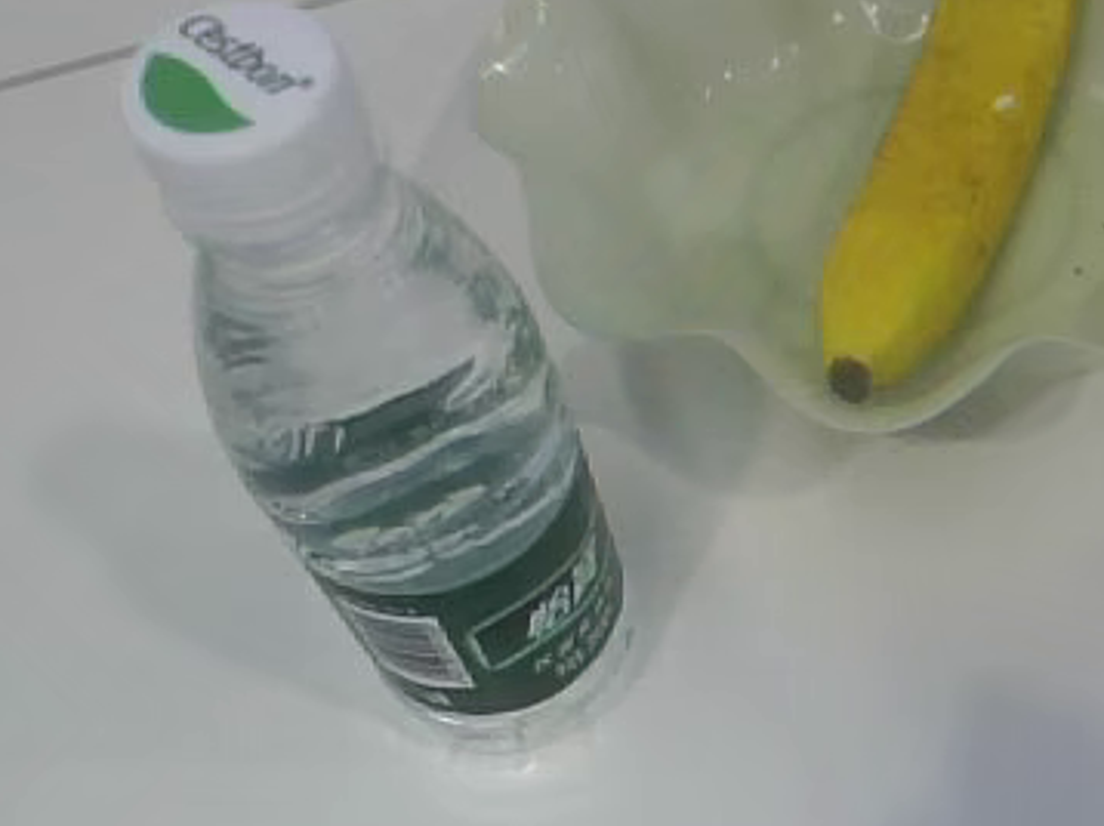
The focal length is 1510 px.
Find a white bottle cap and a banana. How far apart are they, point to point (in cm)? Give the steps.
White bottle cap: at (242, 106), depth ≈ 20.4 cm
Banana: at (929, 226), depth ≈ 36.7 cm
Difference in the image plane ≈ 11.2 cm
Depth difference = 36.7 − 20.4 = 16.3 cm
Total distance = √(difference in the image plane² + depth difference²) = √(11.2² + 16.3²) = 19.8 cm
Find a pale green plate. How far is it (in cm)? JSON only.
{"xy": [689, 90], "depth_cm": 42.8}
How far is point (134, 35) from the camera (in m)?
0.481
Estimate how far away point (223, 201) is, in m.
0.207
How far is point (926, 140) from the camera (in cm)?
38.3
